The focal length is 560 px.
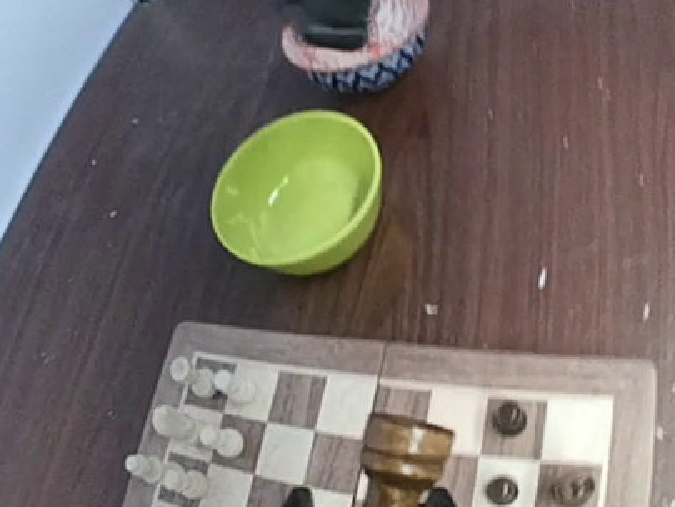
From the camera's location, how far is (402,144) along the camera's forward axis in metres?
0.40

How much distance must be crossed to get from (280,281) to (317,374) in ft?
0.29

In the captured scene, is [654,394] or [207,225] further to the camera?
[207,225]

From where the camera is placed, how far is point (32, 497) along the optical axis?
0.36m

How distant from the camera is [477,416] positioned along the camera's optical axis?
266mm

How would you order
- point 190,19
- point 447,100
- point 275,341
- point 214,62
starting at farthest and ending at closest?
1. point 190,19
2. point 214,62
3. point 447,100
4. point 275,341

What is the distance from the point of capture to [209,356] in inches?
13.27

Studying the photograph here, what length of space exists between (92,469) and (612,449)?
0.33 m

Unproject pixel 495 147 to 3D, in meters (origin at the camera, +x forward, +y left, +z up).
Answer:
(0.369, -0.108, 0.072)

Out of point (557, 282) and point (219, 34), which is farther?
point (219, 34)

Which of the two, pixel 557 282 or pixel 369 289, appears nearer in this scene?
pixel 557 282

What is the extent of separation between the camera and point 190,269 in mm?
408

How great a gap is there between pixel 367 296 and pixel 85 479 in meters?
0.24

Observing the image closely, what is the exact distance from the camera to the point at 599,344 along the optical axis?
0.28 meters

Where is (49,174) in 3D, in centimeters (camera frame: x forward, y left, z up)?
(54.4, 30.9, 8.1)

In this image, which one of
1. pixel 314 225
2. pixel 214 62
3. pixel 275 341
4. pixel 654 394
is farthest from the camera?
pixel 214 62

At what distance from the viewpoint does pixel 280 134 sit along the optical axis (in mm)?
377

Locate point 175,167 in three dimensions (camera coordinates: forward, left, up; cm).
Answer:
(47.0, 14.1, 7.3)

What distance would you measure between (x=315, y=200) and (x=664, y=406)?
0.26 meters

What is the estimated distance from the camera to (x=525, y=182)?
1.141 feet

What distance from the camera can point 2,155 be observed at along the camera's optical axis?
1.799 ft

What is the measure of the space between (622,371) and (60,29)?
68.9cm

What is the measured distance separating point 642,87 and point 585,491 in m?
0.28
